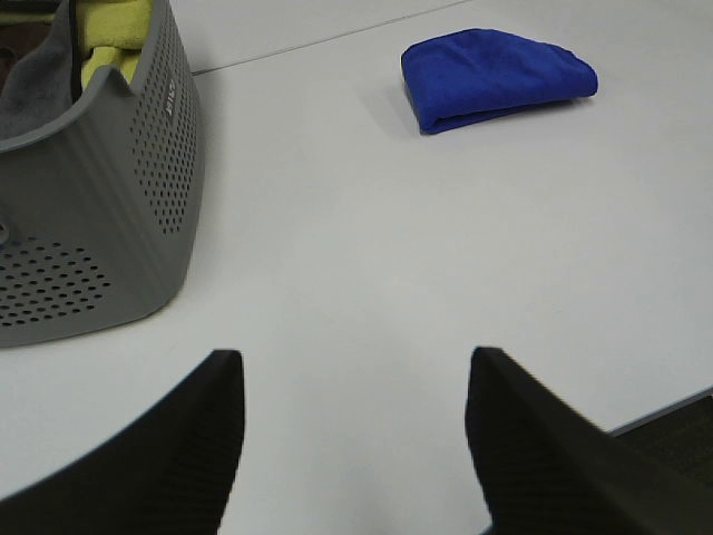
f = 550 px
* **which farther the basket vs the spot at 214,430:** the basket
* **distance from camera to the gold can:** can't see any gold can
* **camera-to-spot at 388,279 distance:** 45.0 centimetres
